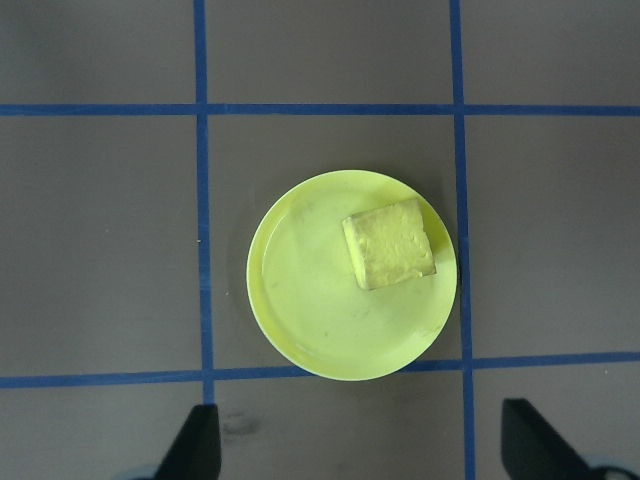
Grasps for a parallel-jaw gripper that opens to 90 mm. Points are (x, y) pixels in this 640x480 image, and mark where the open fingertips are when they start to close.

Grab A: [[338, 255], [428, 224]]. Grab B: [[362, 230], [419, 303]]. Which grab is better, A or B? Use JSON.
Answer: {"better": "A", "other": "finger_hits_object"}

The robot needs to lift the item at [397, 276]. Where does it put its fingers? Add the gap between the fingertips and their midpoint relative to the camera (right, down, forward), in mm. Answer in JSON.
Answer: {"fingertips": [[338, 258], [432, 234]], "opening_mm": 90, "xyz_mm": [56, 7, 424]}

